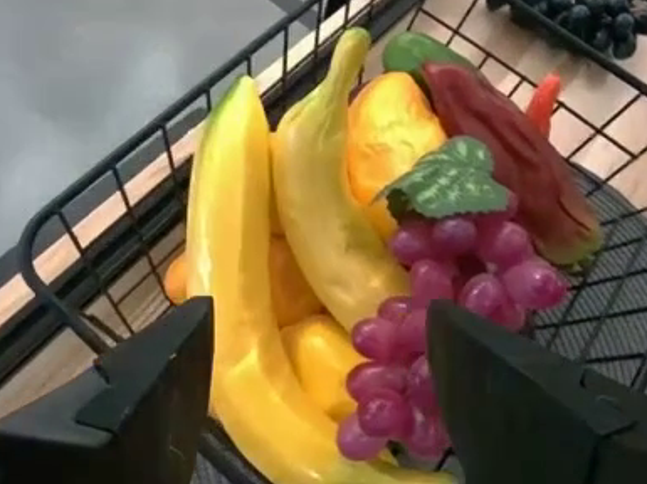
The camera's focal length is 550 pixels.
To face the basket @ (631, 328) head-on, the hand should translate 0.224 m right and 0.130 m down.
In camera coordinates, the green leaf @ (447, 185) has a depth of 0.217 m.
Counting only the direction the gripper points, the basket @ (631, 328) is ahead of the jaw tips by 0.222 m.
Compared with the fingertips, the green leaf @ (447, 185) sits off to the side by 0.056 m right.
